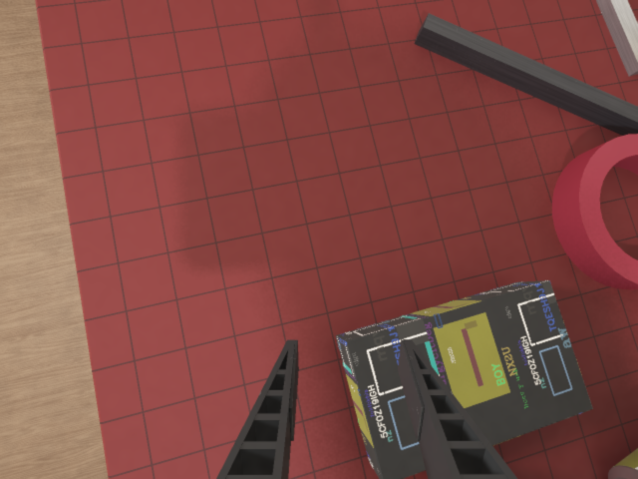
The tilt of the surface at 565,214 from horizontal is 90°.
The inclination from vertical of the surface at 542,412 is 90°.
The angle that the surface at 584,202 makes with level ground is 1°.
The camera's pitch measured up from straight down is 11°.
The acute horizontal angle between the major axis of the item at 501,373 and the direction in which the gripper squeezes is 15°.
